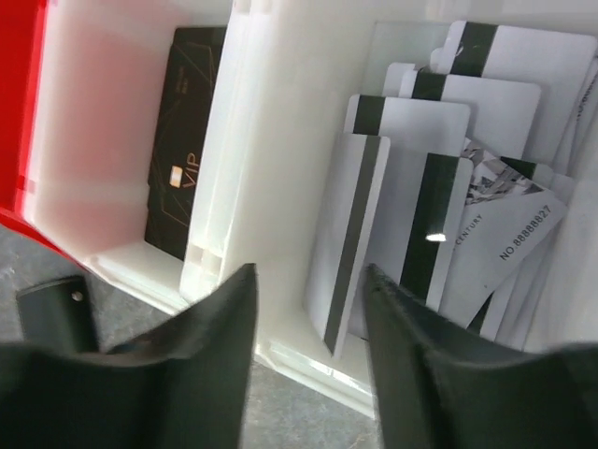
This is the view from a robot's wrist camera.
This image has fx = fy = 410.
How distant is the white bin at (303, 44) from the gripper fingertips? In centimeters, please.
Approximately 8.2 cm
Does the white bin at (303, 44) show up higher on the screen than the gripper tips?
Yes
